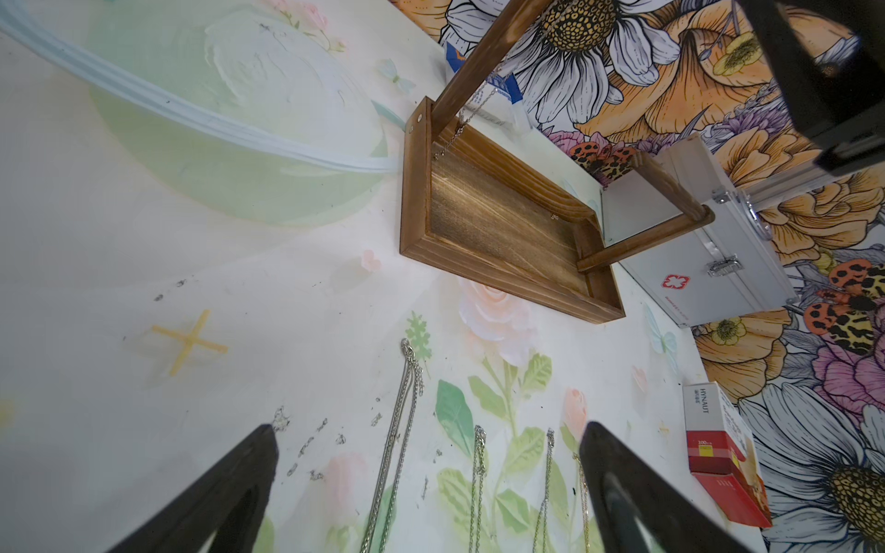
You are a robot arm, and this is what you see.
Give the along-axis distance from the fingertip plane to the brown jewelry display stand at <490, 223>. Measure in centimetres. It's 26.8 cm.
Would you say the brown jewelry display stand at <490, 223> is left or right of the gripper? Right for the brown jewelry display stand at <490, 223>.
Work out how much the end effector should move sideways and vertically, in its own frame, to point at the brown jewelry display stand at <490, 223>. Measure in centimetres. The gripper should go 6.4 cm right and 2.8 cm down.
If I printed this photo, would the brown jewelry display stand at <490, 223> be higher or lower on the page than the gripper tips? The brown jewelry display stand at <490, 223> is higher in the photo.
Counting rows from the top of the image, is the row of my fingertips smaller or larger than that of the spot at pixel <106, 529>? The row number is smaller for the fingertips.
